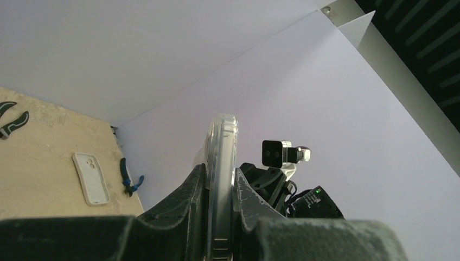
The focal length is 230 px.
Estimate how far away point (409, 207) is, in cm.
70.3
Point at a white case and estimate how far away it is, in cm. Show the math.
Position in the image: (91, 178)
Endpoints: (83, 153), (99, 205)
Span in pixels = √((99 − 83)² + (205 − 153)²) = 54 px
Real span ≈ 15.6 cm
Distance = focal length × real span ÷ span in pixels = 230 × 15.6 ÷ 54 = 66.4 cm
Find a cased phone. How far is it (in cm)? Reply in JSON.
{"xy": [221, 163], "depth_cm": 11.3}
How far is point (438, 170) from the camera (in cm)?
70.7
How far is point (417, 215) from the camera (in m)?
0.695
